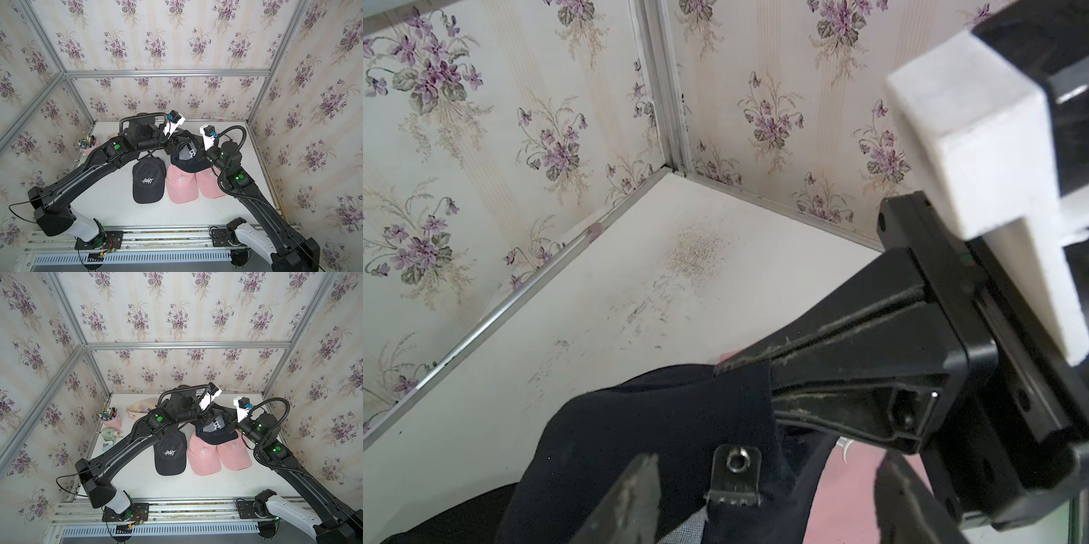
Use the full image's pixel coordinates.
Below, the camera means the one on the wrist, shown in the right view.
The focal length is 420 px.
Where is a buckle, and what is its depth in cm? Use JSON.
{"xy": [736, 476], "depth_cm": 12.6}
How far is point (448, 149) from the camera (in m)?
0.511
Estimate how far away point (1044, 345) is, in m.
0.120
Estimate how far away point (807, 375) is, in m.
0.134
